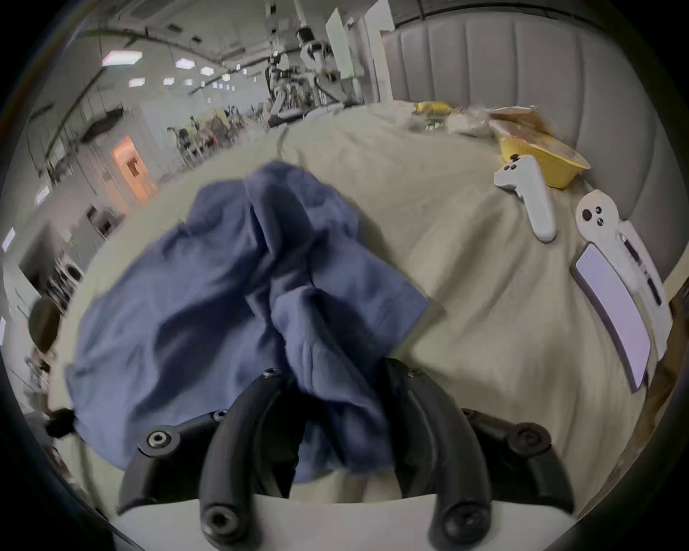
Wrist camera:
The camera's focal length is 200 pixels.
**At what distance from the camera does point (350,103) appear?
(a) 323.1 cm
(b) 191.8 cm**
(b)

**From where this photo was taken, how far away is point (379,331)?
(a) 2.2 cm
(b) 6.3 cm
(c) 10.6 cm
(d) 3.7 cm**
(c)

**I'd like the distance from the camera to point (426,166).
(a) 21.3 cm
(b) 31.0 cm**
(a)

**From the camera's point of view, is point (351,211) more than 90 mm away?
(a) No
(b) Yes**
(b)

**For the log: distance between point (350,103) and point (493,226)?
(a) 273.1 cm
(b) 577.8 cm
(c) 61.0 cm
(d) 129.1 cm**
(a)

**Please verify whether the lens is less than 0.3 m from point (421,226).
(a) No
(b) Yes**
(b)

